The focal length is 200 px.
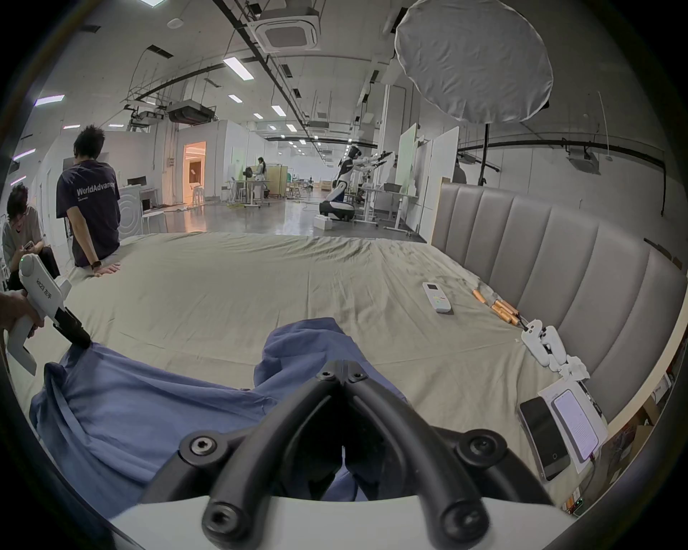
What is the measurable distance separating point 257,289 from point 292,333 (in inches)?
8.05

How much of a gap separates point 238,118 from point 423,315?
870.6cm

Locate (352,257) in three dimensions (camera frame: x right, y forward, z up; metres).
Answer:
(0.031, 0.745, 0.065)

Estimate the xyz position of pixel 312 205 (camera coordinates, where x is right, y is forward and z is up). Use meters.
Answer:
(-0.922, 5.577, 2.008)

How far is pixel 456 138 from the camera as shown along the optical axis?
1934 mm

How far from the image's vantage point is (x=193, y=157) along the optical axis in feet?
16.650

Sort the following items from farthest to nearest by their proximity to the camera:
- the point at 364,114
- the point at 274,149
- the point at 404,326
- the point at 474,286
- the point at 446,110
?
the point at 274,149
the point at 364,114
the point at 446,110
the point at 474,286
the point at 404,326

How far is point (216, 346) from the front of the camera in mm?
291

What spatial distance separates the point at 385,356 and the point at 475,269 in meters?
0.583

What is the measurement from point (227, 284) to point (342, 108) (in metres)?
7.877

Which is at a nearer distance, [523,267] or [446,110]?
[523,267]

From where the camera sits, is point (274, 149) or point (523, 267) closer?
point (523, 267)

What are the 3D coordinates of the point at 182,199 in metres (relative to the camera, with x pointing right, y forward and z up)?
(-5.672, 5.338, 2.670)

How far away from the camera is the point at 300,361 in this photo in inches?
11.13

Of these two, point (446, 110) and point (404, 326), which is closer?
point (404, 326)

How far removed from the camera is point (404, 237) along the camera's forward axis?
3338 mm

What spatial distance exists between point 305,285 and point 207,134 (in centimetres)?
796.9

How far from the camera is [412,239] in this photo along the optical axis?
333.6 cm

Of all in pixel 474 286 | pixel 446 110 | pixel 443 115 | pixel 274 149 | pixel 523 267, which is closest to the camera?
pixel 523 267

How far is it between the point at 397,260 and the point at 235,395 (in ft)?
2.261

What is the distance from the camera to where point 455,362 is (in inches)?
12.43

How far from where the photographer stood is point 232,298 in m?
0.423

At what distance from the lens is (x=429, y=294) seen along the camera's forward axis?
1.720 ft
